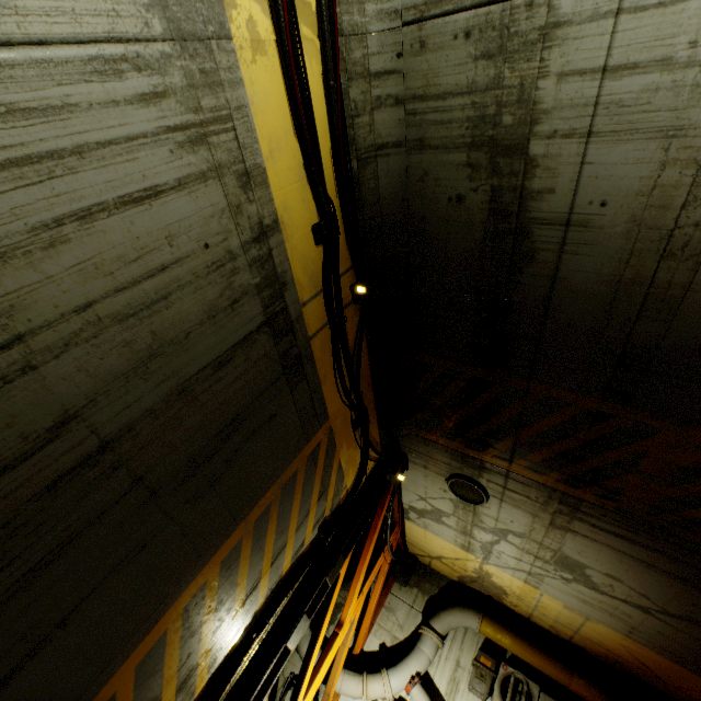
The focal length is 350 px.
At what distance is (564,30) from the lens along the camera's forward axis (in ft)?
9.09

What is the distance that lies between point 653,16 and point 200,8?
10.3ft

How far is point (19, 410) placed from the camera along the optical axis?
194cm

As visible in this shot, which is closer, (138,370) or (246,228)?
(138,370)

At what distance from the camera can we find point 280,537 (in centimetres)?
449

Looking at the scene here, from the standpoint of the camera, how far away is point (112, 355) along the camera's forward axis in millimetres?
2273

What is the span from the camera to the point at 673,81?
262 cm

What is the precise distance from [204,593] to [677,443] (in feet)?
18.3

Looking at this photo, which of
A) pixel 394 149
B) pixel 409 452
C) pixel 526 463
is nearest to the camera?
pixel 394 149

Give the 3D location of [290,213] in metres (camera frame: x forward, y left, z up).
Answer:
(3.27, 0.56, 1.28)

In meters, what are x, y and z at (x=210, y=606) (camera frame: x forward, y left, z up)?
(3.68, 1.47, -2.69)

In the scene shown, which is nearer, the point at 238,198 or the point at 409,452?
the point at 238,198

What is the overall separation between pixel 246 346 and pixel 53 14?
2.25 metres

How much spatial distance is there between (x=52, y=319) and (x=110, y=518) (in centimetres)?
150

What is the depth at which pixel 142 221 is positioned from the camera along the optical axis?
2.23 meters

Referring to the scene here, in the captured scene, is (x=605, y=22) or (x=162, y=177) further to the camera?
(x=605, y=22)

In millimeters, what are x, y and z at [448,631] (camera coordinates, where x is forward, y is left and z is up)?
(8812, -2465, -7064)

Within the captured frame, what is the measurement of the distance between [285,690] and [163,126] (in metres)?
11.2

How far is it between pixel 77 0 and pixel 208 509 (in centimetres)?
361

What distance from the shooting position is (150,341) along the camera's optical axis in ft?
8.07

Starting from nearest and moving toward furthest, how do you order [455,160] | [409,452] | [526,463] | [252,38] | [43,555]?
[43,555] → [252,38] → [455,160] → [526,463] → [409,452]

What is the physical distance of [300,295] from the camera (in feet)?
12.0

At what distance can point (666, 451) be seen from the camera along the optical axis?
4.32 meters
